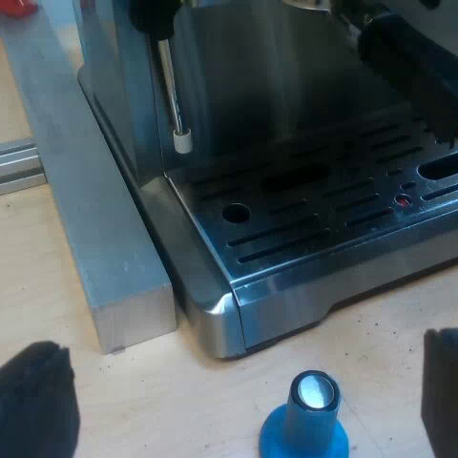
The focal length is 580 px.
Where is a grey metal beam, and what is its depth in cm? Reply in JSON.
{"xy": [78, 191], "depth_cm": 41.3}
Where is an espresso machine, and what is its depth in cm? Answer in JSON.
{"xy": [298, 114], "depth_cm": 43.3}
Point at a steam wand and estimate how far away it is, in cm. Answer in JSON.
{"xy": [172, 86], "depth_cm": 36.4}
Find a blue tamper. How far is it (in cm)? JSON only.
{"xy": [307, 420], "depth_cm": 28.9}
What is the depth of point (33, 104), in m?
0.488
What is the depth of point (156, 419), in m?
0.348
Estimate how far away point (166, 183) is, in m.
0.412
